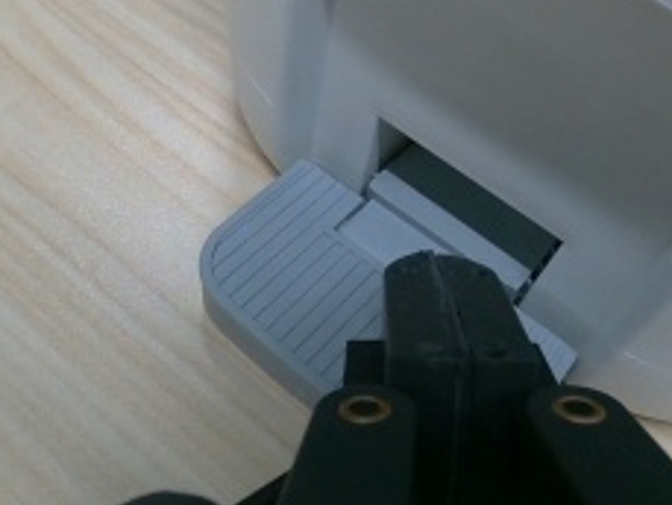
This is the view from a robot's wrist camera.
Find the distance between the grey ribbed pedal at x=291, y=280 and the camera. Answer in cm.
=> Approximately 11.8 cm.
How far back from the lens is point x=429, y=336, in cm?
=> 7.2 cm, roughly.
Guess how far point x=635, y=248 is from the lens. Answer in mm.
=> 95 mm or so.
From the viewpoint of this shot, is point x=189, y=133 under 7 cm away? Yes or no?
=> no
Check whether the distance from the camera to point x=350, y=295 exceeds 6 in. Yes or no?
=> no
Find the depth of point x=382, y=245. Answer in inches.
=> Estimated at 4.9 in.
